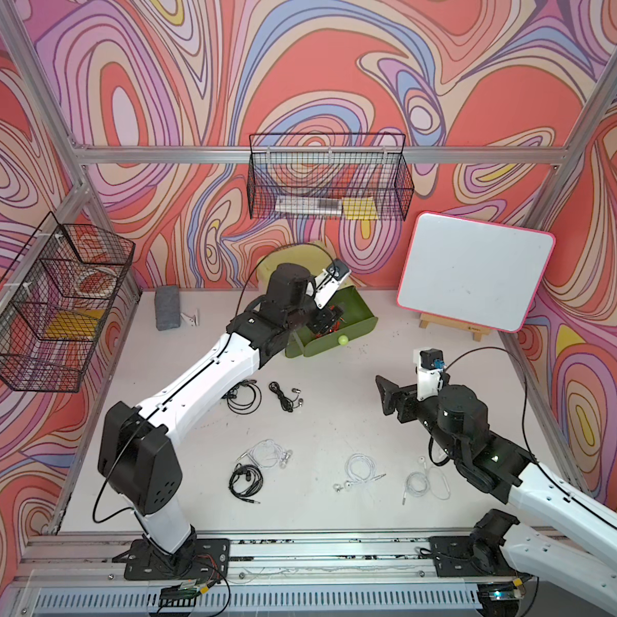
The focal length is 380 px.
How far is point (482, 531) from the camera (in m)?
0.670
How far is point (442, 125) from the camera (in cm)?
88.5
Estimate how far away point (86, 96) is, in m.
0.821
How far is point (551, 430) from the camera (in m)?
0.963
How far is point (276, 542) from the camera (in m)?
0.787
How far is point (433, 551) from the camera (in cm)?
75.4
